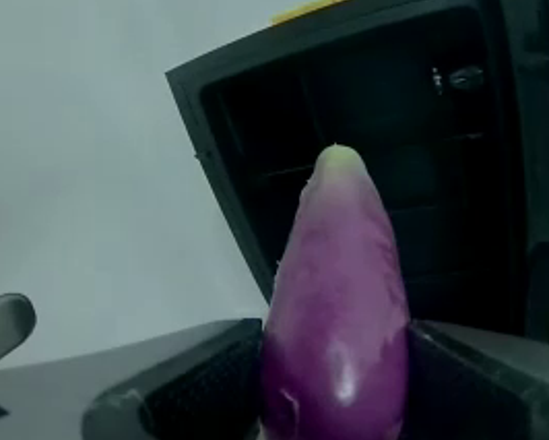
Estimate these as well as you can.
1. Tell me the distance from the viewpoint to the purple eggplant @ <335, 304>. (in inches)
Around 3.5 inches.
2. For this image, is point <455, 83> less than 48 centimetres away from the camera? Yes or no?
Yes.
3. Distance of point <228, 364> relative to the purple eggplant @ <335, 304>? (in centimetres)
Just about 3.4 centimetres.
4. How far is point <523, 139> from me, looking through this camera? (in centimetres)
18.8 centimetres from the camera.
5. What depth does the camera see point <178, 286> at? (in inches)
The camera is 40.2 inches from point <178, 286>.
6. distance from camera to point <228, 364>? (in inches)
Point <228, 364> sits about 3.1 inches away.
